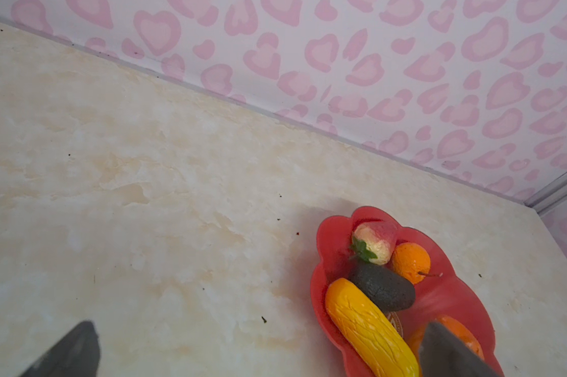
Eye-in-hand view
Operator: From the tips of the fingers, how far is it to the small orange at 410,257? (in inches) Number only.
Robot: 16.3
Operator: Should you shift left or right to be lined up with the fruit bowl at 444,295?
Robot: right
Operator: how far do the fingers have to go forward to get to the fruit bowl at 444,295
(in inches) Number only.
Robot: 9.8
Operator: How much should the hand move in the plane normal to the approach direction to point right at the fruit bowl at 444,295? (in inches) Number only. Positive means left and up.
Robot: -9.6, -10.8
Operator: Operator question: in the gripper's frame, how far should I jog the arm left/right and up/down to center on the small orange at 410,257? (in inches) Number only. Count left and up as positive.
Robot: -8.0, -9.3
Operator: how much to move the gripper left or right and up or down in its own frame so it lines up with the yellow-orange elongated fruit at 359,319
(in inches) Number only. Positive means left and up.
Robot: -4.3, -9.0
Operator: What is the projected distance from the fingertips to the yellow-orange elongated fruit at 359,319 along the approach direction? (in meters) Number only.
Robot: 0.184
